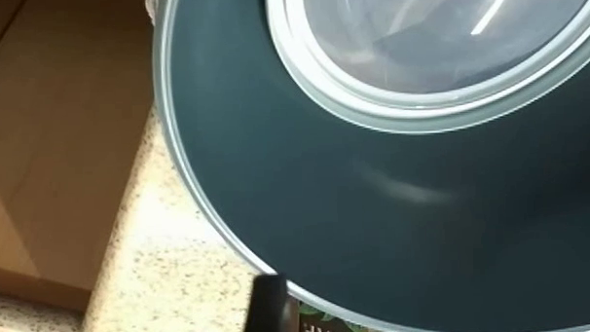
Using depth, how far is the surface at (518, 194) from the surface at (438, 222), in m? About 0.051m apart.
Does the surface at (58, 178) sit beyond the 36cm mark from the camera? yes
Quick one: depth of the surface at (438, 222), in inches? It's roughly 15.6in from the lens.
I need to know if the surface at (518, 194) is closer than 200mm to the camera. no
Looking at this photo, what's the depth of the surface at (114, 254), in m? I'd estimate 0.534m.
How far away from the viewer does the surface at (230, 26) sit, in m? Maybe 0.299m.
